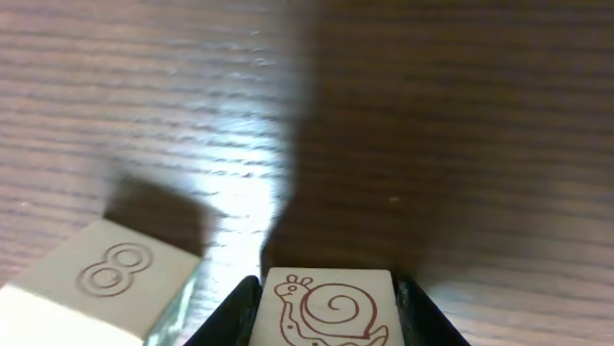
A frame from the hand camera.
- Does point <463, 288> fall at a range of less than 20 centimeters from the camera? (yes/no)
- yes
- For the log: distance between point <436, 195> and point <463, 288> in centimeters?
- 2.6 centimeters
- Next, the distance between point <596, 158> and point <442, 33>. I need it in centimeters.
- 4.2 centimeters
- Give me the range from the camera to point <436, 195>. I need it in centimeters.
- 8.4 centimeters
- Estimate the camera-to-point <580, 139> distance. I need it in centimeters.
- 7.5 centimeters
